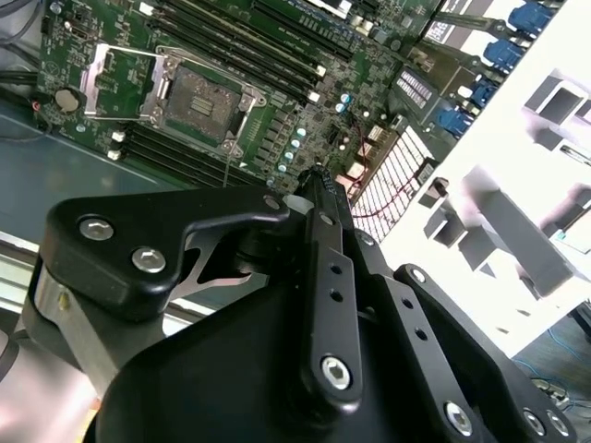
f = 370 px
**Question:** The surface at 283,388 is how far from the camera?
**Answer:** 67 millimetres

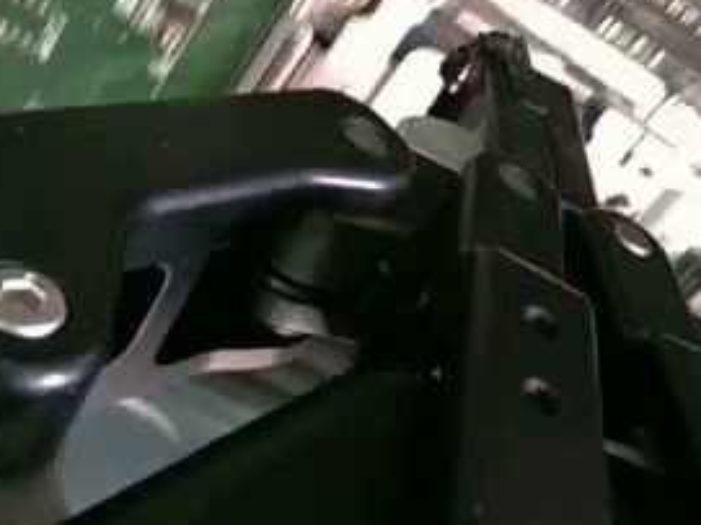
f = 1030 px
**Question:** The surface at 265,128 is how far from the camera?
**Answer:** 109 millimetres

